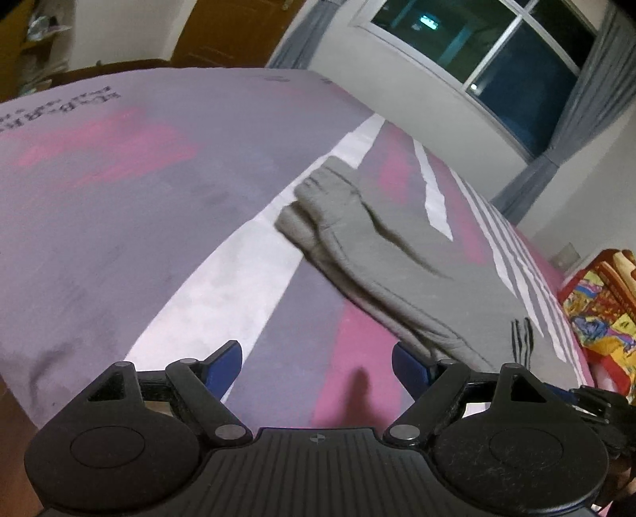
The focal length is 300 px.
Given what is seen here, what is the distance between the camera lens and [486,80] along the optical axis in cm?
143.5

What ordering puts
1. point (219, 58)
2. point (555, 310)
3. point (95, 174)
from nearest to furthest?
1. point (95, 174)
2. point (555, 310)
3. point (219, 58)

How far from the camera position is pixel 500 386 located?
71 mm

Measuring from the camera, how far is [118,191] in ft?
0.577

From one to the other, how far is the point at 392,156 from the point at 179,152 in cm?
50.2

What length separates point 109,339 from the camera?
12.0 centimetres

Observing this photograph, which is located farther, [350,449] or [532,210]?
[532,210]

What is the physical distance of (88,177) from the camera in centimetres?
16.6

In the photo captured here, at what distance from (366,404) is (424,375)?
9.1cm

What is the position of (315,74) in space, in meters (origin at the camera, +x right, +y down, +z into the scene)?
(0.008, -0.809, 1.000)

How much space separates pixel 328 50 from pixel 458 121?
0.985m

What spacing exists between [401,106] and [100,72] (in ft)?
6.337

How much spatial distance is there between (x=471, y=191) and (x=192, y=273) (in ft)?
3.698

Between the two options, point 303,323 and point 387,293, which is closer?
point 303,323

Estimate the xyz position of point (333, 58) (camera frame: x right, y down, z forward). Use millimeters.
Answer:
(126, -1402, 1540)

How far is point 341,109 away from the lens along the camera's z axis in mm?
690

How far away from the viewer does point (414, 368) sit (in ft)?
0.359

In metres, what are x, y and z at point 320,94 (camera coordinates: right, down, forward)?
(0.019, -0.509, 0.721)

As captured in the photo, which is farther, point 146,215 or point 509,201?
point 509,201

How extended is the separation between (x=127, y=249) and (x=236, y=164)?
6.15 inches

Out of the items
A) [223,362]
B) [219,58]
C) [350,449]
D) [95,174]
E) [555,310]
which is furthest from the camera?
[219,58]

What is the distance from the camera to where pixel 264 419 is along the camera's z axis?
0.459 ft

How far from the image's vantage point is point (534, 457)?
4.1 cm
